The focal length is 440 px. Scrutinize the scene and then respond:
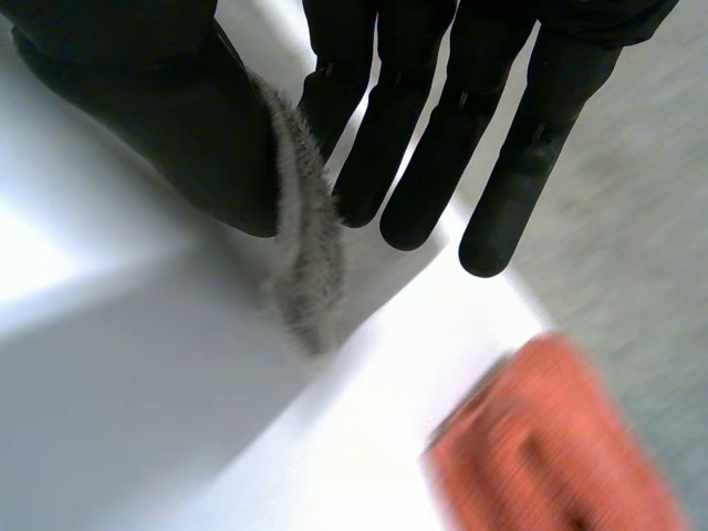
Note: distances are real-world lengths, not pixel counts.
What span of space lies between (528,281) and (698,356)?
20.0 centimetres

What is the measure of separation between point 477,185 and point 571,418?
35.7 centimetres

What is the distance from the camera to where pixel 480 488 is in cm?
20.7

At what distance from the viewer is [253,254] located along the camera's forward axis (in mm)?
229

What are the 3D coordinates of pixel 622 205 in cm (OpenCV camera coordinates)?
(30.9, -6.4, 49.1)

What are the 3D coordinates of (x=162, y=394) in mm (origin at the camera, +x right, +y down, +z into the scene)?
(-68, 48, 158)

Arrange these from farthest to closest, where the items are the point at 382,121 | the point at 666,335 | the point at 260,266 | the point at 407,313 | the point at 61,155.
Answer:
the point at 666,335
the point at 407,313
the point at 260,266
the point at 61,155
the point at 382,121

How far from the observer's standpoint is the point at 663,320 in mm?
501

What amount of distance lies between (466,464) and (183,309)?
15.7cm

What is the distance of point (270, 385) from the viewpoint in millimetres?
194

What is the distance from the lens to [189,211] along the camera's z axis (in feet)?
0.70

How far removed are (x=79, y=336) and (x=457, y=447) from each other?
181 mm

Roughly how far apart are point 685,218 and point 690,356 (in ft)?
0.53

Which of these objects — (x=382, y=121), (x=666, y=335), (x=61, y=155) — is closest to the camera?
(x=382, y=121)

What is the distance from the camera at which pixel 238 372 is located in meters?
0.18

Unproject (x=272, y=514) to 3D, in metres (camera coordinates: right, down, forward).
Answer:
(-0.029, 0.095, 0.162)

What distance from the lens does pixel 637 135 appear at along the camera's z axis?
468mm

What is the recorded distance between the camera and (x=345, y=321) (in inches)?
10.16

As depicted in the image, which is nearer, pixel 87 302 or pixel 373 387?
pixel 87 302

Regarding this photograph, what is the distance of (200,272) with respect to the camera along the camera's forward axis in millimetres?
198

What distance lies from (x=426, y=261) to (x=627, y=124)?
28.5 cm

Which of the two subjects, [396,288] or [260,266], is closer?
[260,266]

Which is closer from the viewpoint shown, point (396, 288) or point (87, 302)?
point (87, 302)
